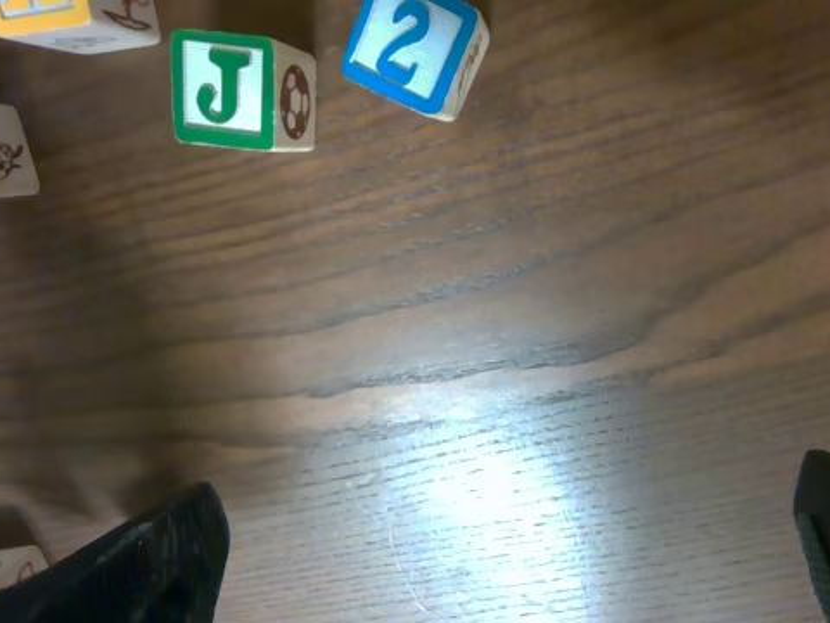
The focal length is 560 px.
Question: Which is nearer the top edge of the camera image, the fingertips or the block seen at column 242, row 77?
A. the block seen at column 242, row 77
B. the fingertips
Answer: A

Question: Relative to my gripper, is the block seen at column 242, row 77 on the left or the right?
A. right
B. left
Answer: B

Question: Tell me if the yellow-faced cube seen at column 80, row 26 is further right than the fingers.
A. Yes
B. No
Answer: B

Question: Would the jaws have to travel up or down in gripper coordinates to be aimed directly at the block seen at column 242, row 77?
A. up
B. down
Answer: A

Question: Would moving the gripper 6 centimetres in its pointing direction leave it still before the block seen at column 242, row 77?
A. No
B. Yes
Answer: B

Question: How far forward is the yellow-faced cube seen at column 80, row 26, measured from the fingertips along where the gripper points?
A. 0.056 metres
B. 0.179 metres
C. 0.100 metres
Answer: C

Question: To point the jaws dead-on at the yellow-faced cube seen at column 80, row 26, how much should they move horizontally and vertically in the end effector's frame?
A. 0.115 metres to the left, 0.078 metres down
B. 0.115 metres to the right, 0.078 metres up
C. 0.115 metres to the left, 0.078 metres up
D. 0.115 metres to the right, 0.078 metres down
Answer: C

